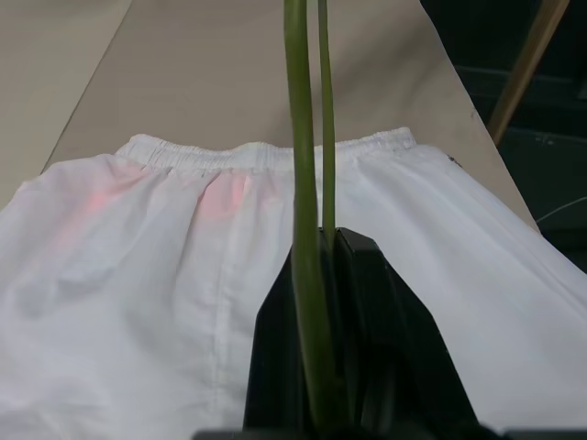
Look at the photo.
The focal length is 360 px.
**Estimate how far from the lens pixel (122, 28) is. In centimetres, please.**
Close to 47.9cm.

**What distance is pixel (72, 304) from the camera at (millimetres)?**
I'd estimate 227mm.

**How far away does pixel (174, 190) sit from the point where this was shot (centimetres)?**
Somewhere near 27.3cm.

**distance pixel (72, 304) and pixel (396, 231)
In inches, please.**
8.4in or so.

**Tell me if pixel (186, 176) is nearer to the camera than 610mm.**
Yes

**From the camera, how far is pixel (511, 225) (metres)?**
0.230m or so.

